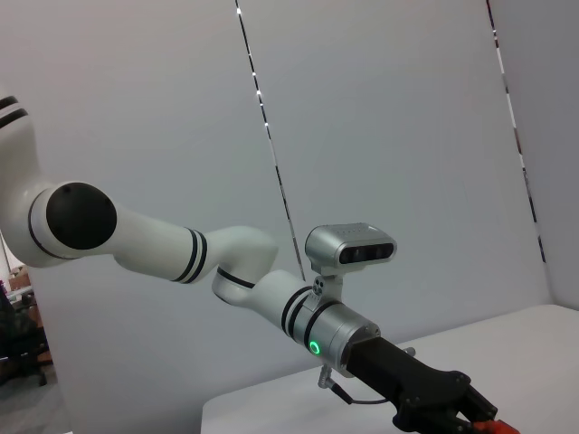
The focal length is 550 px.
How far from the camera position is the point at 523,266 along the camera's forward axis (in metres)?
0.94

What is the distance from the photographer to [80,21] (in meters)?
0.85

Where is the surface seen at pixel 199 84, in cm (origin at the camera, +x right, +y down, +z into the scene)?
(-15.3, -21.3, 87.4)

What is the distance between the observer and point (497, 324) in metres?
0.91

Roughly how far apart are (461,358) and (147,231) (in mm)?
498

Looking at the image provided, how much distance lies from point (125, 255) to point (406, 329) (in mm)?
561

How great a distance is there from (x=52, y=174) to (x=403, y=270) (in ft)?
1.92

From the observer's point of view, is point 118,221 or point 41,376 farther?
point 41,376

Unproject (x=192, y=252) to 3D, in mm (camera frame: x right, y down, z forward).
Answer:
(-106, 35, 562)

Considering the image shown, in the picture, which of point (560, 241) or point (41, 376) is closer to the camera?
point (560, 241)

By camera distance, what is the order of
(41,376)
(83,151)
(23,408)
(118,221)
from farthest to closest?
(41,376) > (23,408) > (83,151) > (118,221)

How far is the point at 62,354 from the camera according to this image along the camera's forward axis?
0.87 metres

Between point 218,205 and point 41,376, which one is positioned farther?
point 41,376

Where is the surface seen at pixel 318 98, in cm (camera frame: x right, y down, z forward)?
(3.8, -19.7, 89.7)

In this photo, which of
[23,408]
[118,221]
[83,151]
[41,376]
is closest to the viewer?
[118,221]

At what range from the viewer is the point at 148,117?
86.8 cm

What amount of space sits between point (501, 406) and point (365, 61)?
56.0 centimetres

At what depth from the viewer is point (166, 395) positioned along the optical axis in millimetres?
891

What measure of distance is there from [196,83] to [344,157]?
0.27m

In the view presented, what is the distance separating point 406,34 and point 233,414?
65.1 centimetres

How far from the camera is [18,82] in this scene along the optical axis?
0.84m

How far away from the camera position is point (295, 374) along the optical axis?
88.8cm

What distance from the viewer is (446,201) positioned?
928 millimetres
